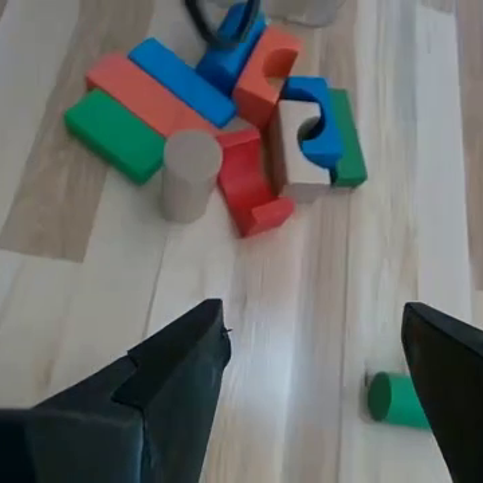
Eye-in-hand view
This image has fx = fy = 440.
[request] what in-plane offset gets the end effector aligned with the small green cylinder located at <395, 400> in the wrist cam view
[reply] right: 5.8 centimeters, down: 11.9 centimeters
[request] how far do the fingers have to go forward to get to the small green cylinder located at <395, 400>
[reply] roughly 10.9 centimeters
